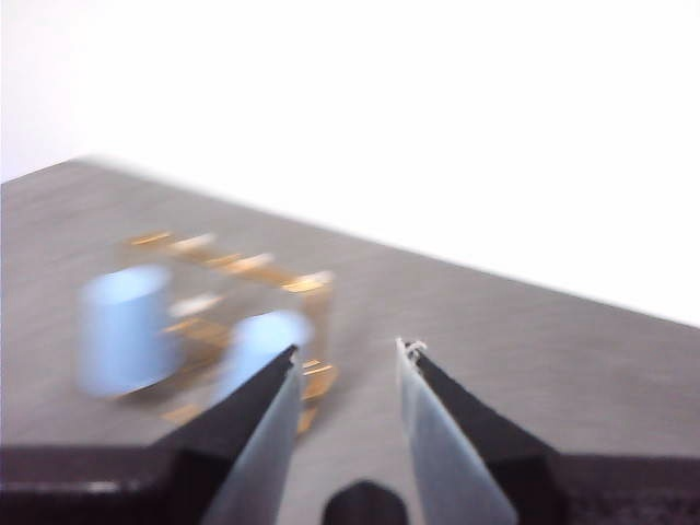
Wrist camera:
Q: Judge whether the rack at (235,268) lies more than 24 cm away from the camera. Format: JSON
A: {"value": true}
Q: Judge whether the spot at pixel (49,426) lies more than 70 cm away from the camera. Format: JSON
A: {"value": false}
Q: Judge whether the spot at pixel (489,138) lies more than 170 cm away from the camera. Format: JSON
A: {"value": false}
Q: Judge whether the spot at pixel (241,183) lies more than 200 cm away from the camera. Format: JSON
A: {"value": false}
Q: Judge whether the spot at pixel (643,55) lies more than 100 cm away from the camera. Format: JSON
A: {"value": false}
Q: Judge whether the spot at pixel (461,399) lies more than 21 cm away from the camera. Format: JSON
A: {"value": false}
